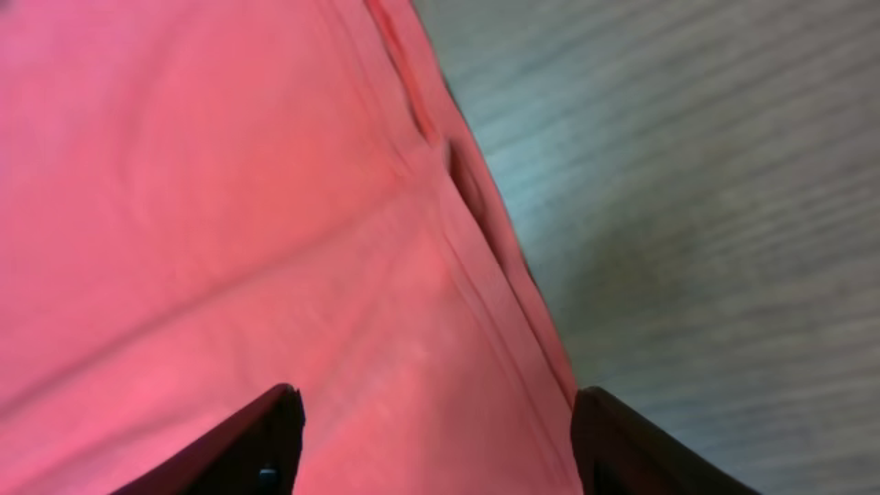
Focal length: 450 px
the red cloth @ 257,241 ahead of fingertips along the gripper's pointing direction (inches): 5
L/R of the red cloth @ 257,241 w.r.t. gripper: left
